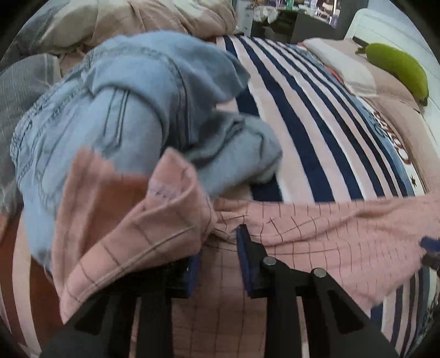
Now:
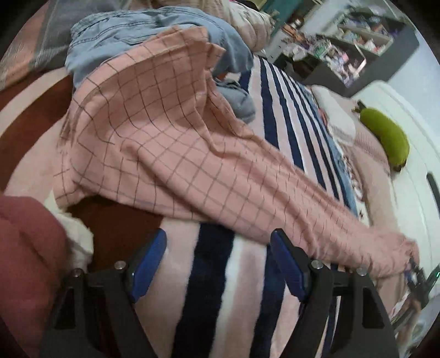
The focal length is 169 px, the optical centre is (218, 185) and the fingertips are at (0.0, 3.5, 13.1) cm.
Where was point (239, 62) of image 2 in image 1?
[226, 85]
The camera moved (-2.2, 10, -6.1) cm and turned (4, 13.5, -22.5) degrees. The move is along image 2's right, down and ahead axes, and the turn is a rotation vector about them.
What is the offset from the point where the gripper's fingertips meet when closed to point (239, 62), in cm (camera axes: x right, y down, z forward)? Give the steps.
Match in image 1: (226, 85)
Lens distortion: too large to triangulate
Estimated depth ≈ 19.1 cm
Right of the camera ≈ 2.9 cm
Down from the camera ≈ -17.4 cm
Offset = (right, down, depth) - fingertips = (2.9, -17.4, 19.1) - (0.0, 3.5, 13.1) = (2.9, -20.9, 6.0) cm
Between the fingers? no
